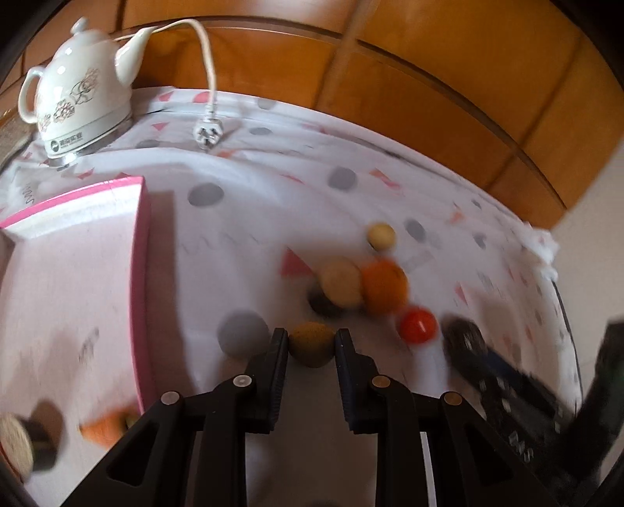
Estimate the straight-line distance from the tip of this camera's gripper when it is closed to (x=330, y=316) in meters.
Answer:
0.027

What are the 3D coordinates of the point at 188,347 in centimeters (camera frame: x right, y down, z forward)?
(-6.5, 4.1, 11.3)

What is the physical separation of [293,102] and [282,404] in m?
0.378

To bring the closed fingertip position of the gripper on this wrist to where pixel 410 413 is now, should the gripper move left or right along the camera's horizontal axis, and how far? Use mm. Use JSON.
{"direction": "right", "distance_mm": 32}

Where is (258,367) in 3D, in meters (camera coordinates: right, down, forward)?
(-0.020, 0.037, 0.087)

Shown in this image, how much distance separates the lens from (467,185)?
1.202 ft

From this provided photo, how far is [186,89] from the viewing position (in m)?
0.237

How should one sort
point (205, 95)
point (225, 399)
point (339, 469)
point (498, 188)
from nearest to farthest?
point (225, 399) < point (339, 469) < point (205, 95) < point (498, 188)

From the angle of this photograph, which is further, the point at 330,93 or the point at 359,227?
the point at 330,93

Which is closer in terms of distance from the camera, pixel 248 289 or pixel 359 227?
pixel 248 289

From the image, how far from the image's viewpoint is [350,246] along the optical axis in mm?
199

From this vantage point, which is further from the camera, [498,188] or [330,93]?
[498,188]

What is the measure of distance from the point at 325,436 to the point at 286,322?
72 mm

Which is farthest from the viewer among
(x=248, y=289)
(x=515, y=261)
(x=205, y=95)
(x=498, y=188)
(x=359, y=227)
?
(x=498, y=188)

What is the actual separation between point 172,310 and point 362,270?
0.396ft

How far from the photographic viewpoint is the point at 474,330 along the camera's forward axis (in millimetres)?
165

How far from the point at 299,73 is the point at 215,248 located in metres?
0.294

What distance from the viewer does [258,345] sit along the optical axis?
0.420 feet

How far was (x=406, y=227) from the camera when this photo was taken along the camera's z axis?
24.5 cm

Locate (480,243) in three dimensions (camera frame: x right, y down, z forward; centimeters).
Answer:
(25.2, -4.2, 28.7)

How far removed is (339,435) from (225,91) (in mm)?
396

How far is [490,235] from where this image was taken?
29.0 cm

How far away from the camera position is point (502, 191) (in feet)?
1.261

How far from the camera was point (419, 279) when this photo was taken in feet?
0.683

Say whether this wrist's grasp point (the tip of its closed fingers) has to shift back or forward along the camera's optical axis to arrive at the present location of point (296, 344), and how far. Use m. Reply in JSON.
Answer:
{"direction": "back", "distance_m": 0.018}

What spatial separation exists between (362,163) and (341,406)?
274mm

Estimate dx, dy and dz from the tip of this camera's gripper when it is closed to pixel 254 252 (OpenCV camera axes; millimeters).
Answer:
(-37, -48, 32)
